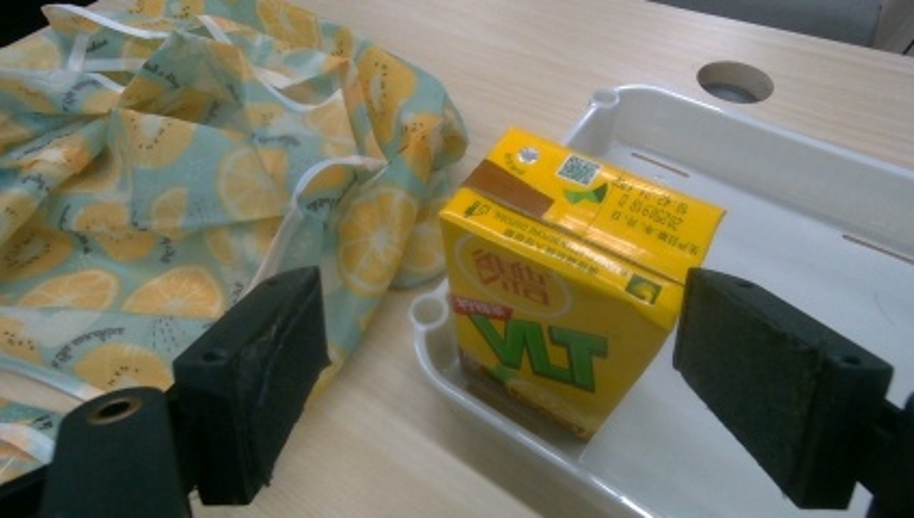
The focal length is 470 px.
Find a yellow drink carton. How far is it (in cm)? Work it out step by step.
Pixel: (561, 292)
Opposite edges: (441, 218), (668, 332)
Span in the image = sqrt((668 - 441)**2 + (332 - 218)**2) = 254 px
Physical span ~ 6.1 cm
Distance = focal length * physical span / span in the image = 470 * 6.1 / 254 = 11.3 cm
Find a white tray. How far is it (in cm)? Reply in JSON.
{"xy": [796, 195], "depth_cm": 25.0}
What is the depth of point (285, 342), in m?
0.077
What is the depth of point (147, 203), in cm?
23.3
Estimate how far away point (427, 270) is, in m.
0.234
